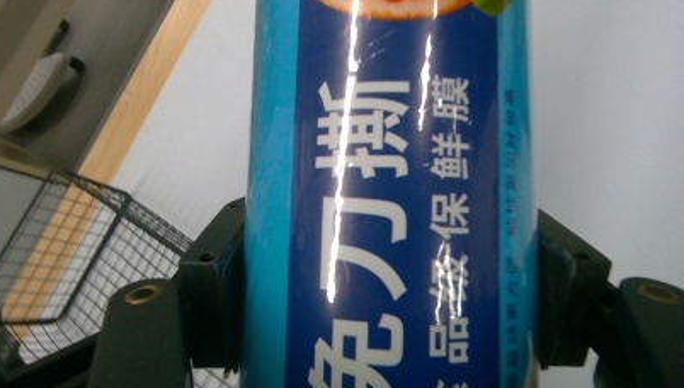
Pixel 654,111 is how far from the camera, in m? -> Somewhere near 0.230 meters.
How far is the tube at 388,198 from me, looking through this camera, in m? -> Looks like 0.061 meters.
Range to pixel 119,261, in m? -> It's 0.355 meters away.
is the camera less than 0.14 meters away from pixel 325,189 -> Yes.
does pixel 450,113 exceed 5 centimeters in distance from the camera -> Yes.
